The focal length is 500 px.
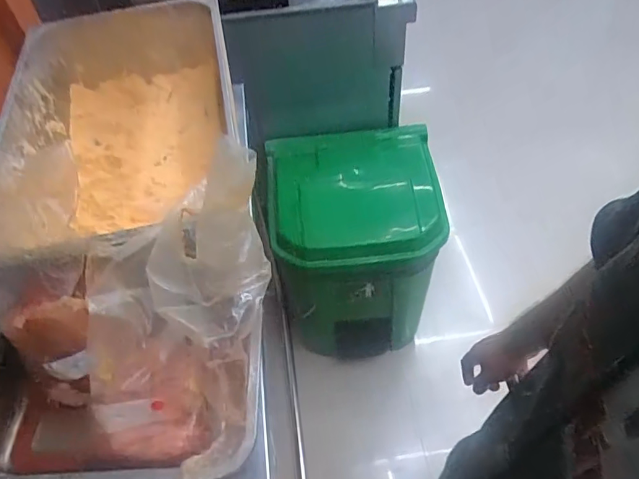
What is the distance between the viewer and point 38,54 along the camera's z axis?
0.77m

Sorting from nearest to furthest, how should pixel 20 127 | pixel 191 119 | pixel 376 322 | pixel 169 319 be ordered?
pixel 169 319 → pixel 20 127 → pixel 191 119 → pixel 376 322

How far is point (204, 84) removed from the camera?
3.140ft

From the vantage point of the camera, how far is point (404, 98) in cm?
130.3

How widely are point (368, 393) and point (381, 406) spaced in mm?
65

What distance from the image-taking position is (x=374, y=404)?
1.60 metres

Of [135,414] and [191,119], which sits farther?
[191,119]

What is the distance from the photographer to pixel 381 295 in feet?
4.27

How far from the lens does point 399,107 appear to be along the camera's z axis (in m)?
1.29

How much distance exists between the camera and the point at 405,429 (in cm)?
161.6

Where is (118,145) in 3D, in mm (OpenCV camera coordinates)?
(-333, -156, 823)

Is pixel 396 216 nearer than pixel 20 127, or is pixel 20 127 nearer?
pixel 20 127

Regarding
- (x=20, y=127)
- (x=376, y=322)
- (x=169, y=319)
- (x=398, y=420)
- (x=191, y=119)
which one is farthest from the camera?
(x=398, y=420)

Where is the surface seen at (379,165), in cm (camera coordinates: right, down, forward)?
(15.0, -18.6, 124.9)

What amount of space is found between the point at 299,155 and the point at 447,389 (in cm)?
95.6

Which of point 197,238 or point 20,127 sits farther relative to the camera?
point 20,127

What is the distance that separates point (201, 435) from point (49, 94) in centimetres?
62.2

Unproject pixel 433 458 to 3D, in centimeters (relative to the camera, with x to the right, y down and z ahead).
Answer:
(30.3, 58.0, 131.7)

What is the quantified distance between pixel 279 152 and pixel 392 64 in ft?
1.11

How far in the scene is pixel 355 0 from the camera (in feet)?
3.41

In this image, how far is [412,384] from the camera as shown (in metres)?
1.64

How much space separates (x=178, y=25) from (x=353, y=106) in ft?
1.59

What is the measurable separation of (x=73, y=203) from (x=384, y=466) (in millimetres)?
1225
